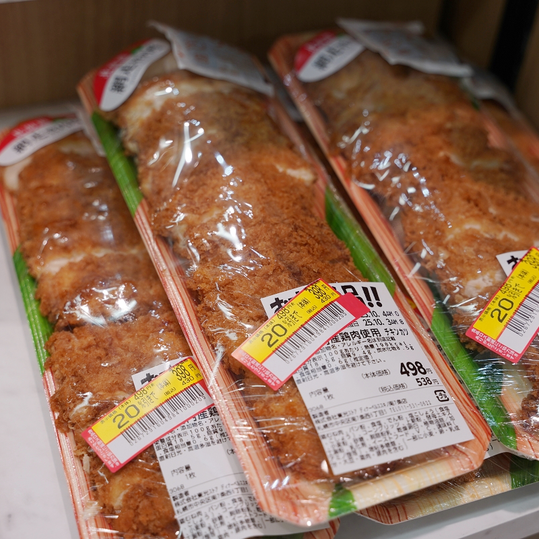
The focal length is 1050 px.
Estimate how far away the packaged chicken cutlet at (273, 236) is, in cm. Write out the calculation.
Endpoints: (159, 39), (389, 500)
Physical size: about 24.4 cm
Size in the image = sqrt((389 - 159)^2 + (500 - 39)^2) = 515 px
Distance = focal length * physical size / size in the image = 1050 * 24.4 / 515 = 49.7 cm
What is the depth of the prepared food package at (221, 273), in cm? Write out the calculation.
Endpoints: (117, 53), (397, 496)
Physical size: about 24.8 cm
Size in the image = sqrt((397 - 117)^2 + (496 - 53)^2) = 524 px
Distance = focal length * physical size / size in the image = 1050 * 24.8 / 524 = 49.7 cm
